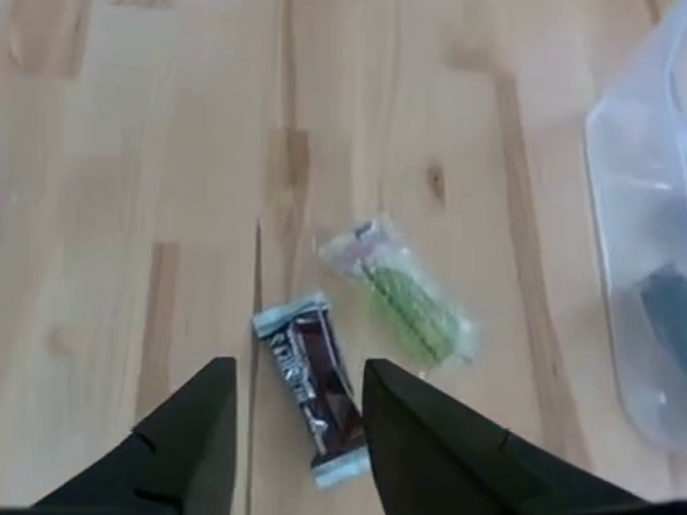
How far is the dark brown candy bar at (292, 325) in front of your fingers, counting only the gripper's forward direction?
Around 11.5 cm.
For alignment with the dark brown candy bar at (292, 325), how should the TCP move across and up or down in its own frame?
0.2 cm right; 3.7 cm down.
